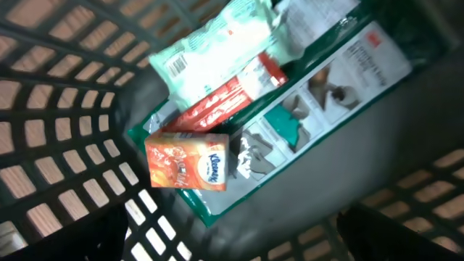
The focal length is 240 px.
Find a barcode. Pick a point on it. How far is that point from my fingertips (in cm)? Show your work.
Where the fingertips would meet: at (231, 214), depth ≈ 9.5 cm
Barcode: at (177, 64), depth ≈ 22.4 cm
Ahead = object depth - fingertip depth = 22.4 - 9.5 = 12.9 cm
Right of the fingertips ≈ -5.2 cm
Down from the fingertips ≈ -9.7 cm
Total distance = sqrt(ahead^2 + right^2 + down^2) = sqrt(12.9^2 + (-5.2)^2 + (-9.7)^2) = 17.0 cm
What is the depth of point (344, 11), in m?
0.216
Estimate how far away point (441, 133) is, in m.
0.224
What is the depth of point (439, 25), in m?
0.212
